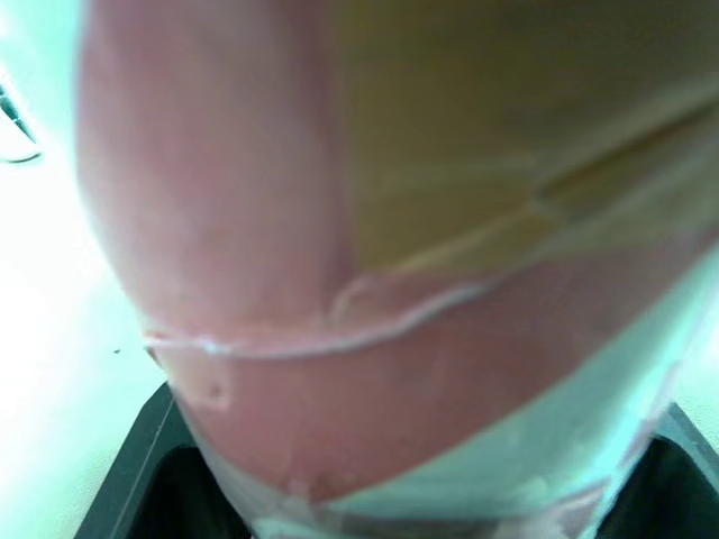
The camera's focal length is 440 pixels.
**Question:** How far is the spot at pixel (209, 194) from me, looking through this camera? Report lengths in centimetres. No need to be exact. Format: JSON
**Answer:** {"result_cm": 9}

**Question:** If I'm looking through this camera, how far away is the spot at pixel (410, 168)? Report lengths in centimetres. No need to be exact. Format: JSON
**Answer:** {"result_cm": 7}

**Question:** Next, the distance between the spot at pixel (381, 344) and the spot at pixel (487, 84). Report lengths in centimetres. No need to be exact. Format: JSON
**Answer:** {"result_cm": 4}

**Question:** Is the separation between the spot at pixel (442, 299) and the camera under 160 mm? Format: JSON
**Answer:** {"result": true}

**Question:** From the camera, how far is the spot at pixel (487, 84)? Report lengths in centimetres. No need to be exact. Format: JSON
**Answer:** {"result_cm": 7}

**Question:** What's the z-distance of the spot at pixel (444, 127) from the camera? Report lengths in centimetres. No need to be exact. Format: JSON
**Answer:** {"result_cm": 7}

